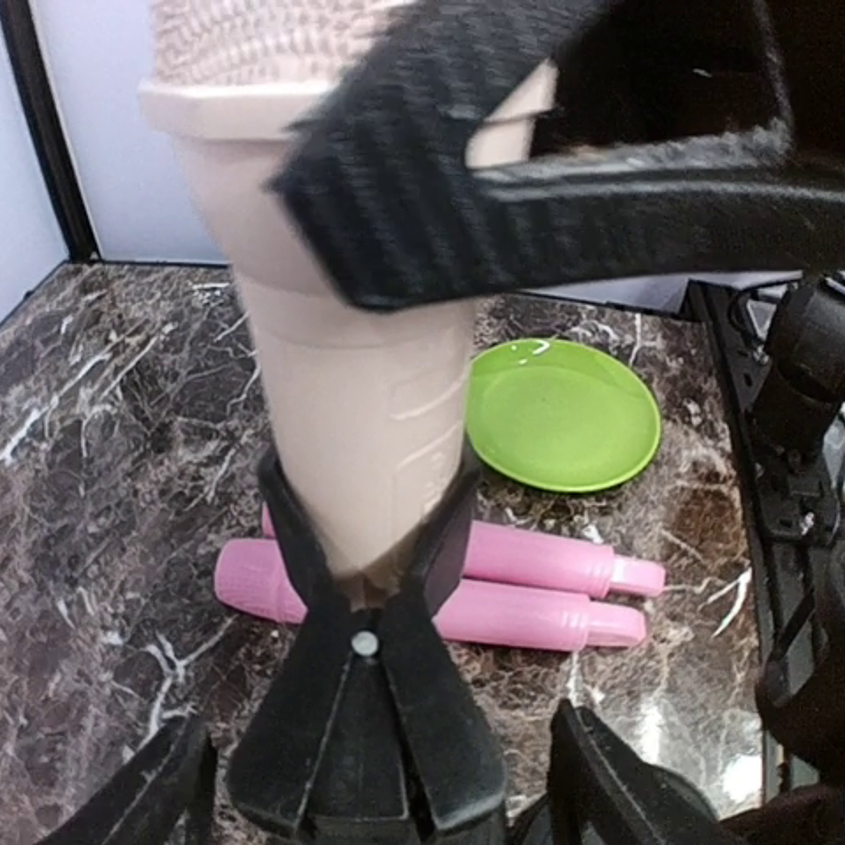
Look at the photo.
the beige microphone is the destination; in depth from the camera, the lime-green plate located at x=564, y=418 goes closer
Horizontally in the image, the lime-green plate located at x=564, y=418 is, relative to the beige microphone, to the right.
